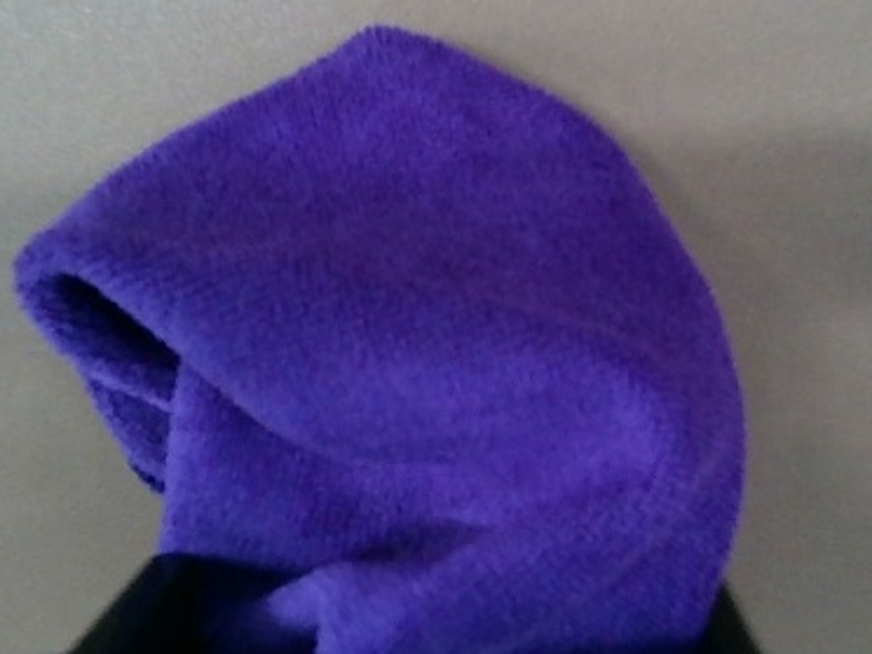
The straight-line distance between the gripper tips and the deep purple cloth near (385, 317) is 7.2 cm.
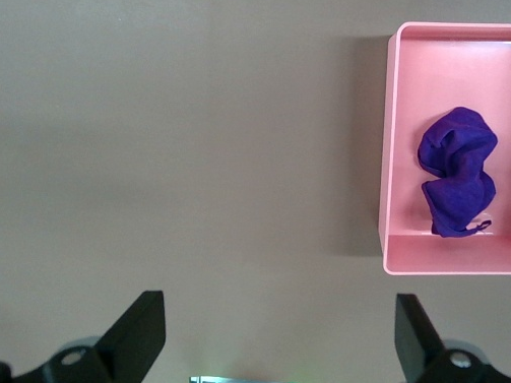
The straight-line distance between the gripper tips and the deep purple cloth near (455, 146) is 43.4 cm.
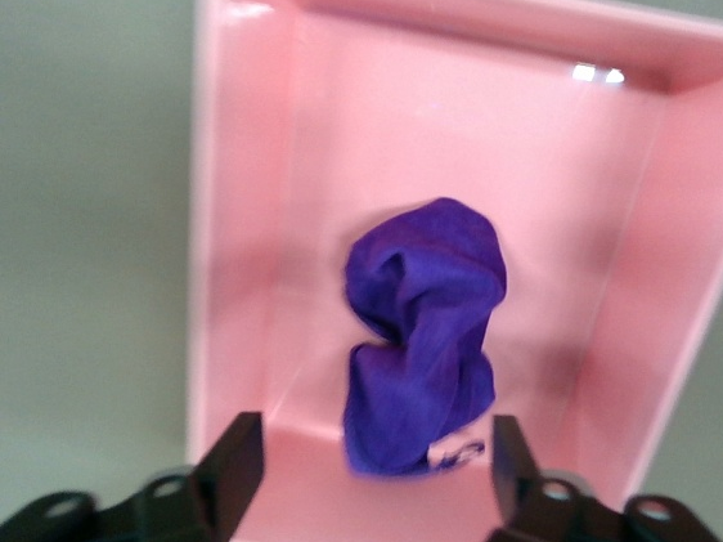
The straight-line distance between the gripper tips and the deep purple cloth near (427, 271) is 12.8 cm.
